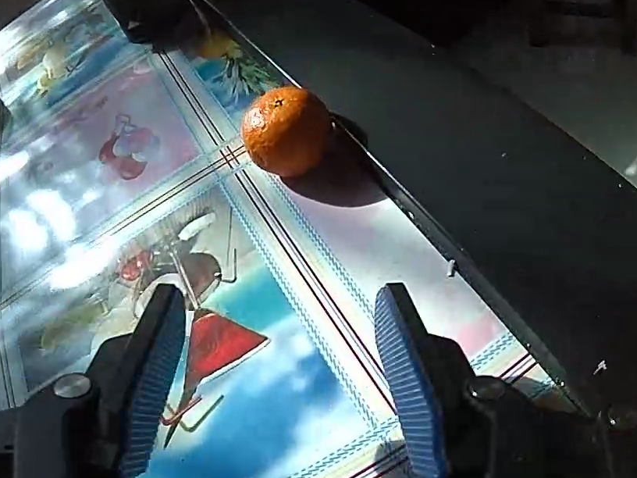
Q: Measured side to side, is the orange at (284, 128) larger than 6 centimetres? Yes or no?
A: no
